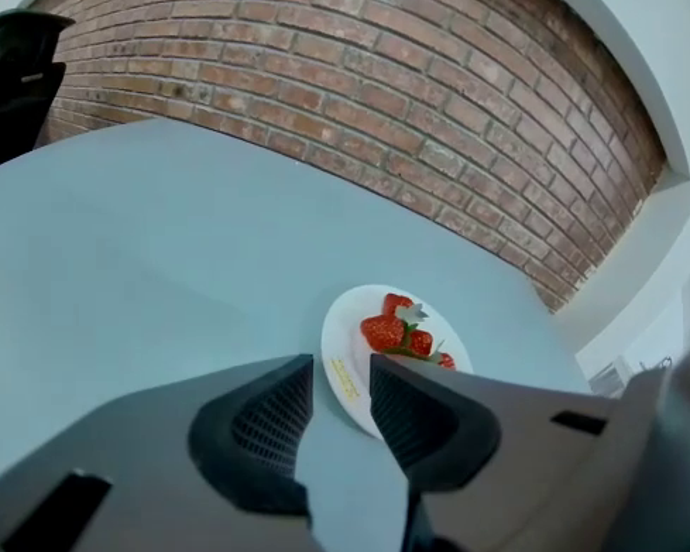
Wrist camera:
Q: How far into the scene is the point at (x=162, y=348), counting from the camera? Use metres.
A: 0.115 metres.
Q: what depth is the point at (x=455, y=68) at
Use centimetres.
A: 29.4 centimetres.
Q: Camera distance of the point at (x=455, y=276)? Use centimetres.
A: 34.6 centimetres.
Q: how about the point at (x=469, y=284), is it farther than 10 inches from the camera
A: Yes.
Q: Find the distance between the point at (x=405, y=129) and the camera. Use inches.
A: 15.5 inches.
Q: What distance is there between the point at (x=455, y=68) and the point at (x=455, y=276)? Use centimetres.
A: 43.4 centimetres.
